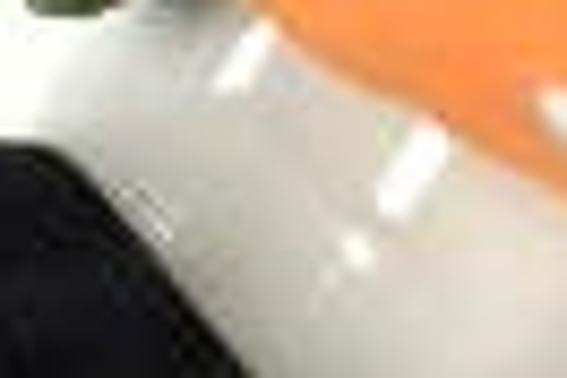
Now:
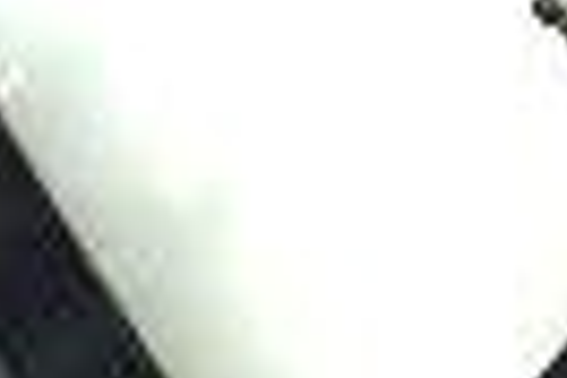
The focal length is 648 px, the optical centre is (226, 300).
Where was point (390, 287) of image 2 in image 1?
out of view
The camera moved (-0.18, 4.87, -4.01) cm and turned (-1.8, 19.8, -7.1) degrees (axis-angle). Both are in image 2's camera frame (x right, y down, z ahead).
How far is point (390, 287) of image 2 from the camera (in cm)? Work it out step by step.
Match in image 1: out of view, so can't triangulate
Depth: about 20.5 cm
